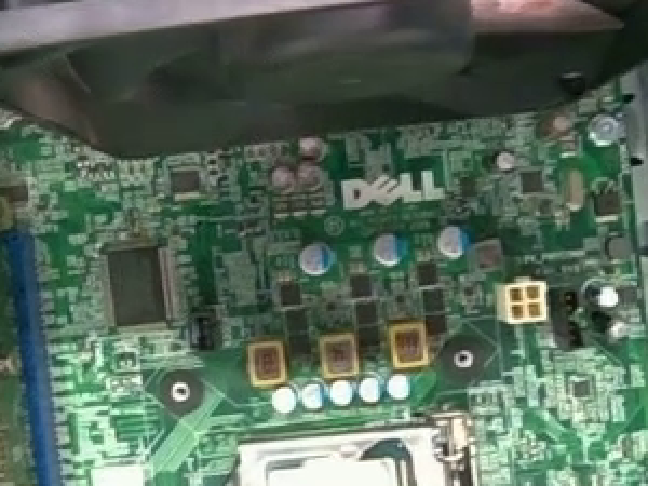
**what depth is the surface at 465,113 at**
Looks like 17.4 cm.

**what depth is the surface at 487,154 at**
Looks like 22.5 cm.

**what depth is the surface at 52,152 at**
Looks like 22.6 cm.

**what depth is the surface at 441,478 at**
Looks like 22.1 cm.

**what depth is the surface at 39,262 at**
Looks like 22.5 cm.

